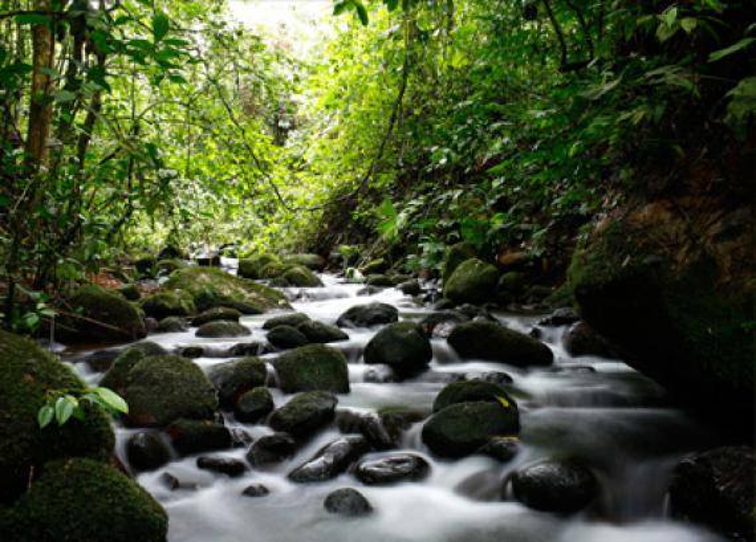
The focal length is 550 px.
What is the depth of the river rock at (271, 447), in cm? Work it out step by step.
Opposite edges: (246, 456), (296, 443)
Real size: about 37.6 cm
Apparent size = sqrt((296 - 246)^2 + (456 - 443)^2) = 52 px
Distance from the camera = focal length * real size / apparent size = 550 * 37.6 / 52 = 397.7 cm
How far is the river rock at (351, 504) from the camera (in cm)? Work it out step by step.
Opposite edges: (323, 505), (372, 507)
Real size: about 30.4 cm
Apparent size = sqrt((372 - 323)^2 + (507 - 505)^2) = 49 px
Distance from the camera = focal length * real size / apparent size = 550 * 30.4 / 49 = 341.2 cm
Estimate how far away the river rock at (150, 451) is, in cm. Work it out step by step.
Opposite edges: (125, 451), (169, 451)
Real size: about 31.0 cm
Apparent size = 169 - 125 = 44 px
Distance from the camera = focal length * real size / apparent size = 550 * 31.0 / 44 = 387.5 cm
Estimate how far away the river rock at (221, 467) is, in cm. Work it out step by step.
Opposite edges: (196, 463), (247, 469)
Real size: about 35.5 cm
Apparent size = sqrt((247 - 196)^2 + (469 - 463)^2) = 51 px
Distance from the camera = focal length * real size / apparent size = 550 * 35.5 / 51 = 382.8 cm
